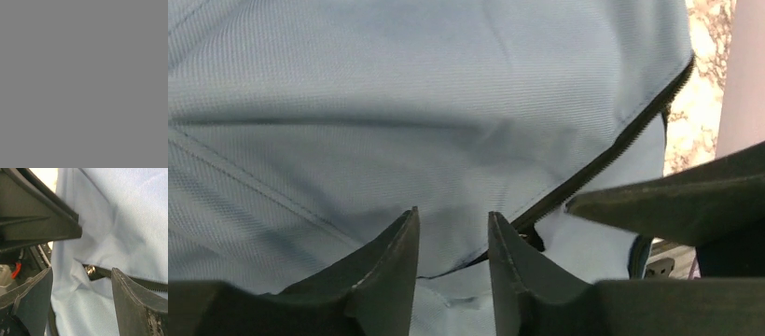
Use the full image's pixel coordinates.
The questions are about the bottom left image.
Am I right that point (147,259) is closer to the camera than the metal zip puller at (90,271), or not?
Yes.

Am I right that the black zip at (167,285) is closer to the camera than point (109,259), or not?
Yes.

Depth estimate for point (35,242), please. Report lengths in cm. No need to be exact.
15 centimetres or so.

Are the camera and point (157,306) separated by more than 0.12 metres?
No.

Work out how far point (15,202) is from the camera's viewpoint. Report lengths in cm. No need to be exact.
Approximately 13 centimetres.

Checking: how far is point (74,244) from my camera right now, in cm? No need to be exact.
About 22 centimetres from the camera.

